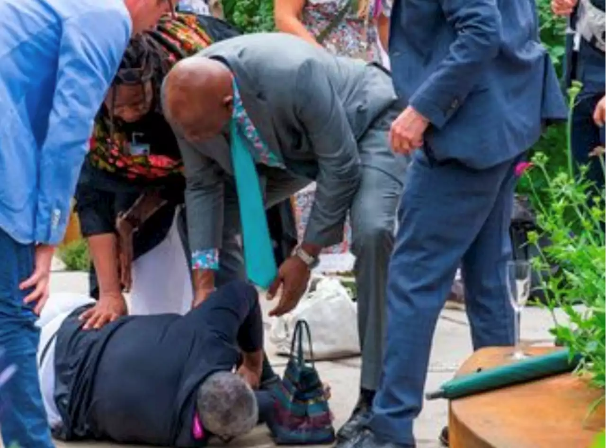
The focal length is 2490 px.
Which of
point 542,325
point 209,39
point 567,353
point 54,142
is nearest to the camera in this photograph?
point 567,353

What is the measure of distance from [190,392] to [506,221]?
1.20 metres

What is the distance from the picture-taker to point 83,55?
605 centimetres

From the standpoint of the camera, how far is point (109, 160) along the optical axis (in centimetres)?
864

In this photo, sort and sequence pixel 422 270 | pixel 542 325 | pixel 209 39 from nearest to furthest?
pixel 422 270 < pixel 209 39 < pixel 542 325

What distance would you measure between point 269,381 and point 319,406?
31.4 inches

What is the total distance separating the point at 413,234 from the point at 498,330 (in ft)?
2.31

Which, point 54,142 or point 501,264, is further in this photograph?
point 501,264

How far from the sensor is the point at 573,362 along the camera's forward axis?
4.59 metres

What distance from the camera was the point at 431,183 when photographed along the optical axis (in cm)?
715

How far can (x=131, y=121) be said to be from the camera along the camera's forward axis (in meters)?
8.45

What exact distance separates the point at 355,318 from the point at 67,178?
435 centimetres

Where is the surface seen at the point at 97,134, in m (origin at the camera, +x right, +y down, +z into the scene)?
(-0.71, -0.31, 8.60)

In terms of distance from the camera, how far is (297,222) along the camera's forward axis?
1012 cm

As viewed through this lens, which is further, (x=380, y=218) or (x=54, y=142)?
(x=380, y=218)

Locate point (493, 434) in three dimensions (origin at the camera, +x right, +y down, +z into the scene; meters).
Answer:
(0.31, 0.34, 4.05)

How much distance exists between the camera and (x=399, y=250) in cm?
726

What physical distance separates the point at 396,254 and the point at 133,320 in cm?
160

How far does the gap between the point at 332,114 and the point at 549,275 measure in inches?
118

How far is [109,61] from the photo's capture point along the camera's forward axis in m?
6.25

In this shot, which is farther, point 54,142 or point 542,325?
point 542,325

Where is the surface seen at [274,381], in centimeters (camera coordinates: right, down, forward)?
(-10, 58, 908)

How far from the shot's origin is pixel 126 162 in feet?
28.2
